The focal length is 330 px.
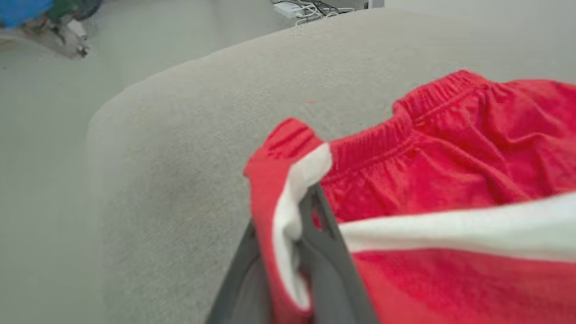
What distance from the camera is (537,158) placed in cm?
18.3

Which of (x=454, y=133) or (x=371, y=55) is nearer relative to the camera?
(x=454, y=133)

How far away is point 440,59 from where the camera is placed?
1.097 ft

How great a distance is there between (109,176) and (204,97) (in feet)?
0.389

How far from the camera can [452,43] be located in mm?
373

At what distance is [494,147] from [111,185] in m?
0.265

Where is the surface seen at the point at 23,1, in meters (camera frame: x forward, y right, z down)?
(0.107, -0.086, -0.053)

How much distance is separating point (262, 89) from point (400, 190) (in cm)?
19.2

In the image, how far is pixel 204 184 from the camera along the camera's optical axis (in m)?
0.233

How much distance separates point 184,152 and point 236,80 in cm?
11.8

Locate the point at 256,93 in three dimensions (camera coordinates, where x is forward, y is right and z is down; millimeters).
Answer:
(321, -30, -66)

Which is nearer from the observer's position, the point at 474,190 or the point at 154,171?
the point at 474,190

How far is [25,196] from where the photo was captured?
2.931 ft

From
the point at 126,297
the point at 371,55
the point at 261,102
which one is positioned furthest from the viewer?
the point at 371,55

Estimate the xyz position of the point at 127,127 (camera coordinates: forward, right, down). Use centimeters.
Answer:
(31.2, -15.0, -3.2)

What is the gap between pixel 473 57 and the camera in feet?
1.105

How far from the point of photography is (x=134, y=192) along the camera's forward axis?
9.49 inches

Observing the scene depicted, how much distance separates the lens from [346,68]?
0.338 m

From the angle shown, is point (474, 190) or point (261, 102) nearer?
point (474, 190)

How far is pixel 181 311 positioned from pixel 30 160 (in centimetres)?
109.6

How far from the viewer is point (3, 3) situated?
4.14 inches

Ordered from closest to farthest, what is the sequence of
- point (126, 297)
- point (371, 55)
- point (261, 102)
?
point (126, 297), point (261, 102), point (371, 55)

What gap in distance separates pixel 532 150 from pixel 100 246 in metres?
0.272
